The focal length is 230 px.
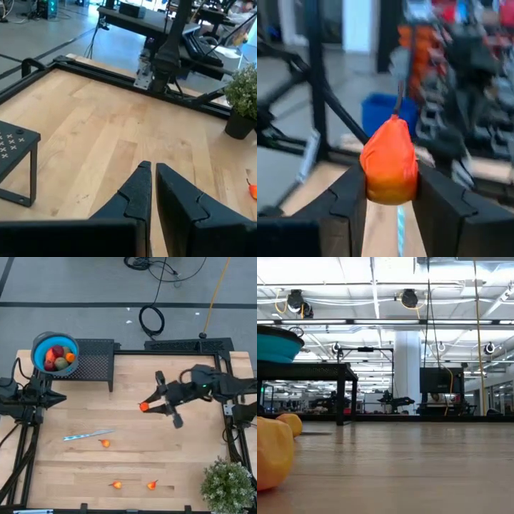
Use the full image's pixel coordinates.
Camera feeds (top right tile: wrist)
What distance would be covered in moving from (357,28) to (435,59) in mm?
3140

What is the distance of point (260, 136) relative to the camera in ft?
2.43

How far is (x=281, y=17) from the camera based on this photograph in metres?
5.04

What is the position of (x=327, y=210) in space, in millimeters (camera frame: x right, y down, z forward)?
(-15, 21, 59)

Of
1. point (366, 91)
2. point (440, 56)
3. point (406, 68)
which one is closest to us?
point (440, 56)

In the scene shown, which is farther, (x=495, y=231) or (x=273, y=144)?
(x=273, y=144)

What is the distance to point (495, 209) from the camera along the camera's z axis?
64 millimetres

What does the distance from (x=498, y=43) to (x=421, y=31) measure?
73.2 cm

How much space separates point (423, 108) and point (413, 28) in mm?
798

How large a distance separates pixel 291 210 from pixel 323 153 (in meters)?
0.21

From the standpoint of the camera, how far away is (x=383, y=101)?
2.45m

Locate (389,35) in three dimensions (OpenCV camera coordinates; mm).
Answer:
(54, -1535, 3814)

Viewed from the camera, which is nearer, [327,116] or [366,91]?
[327,116]

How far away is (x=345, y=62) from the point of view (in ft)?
17.01

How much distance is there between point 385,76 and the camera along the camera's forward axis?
13.993 feet

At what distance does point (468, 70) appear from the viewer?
0.45 metres

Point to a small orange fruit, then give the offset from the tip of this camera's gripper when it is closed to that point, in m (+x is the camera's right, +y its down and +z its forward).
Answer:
[390,162], offset (0.001, -0.005, -0.016)

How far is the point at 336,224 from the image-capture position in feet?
0.15
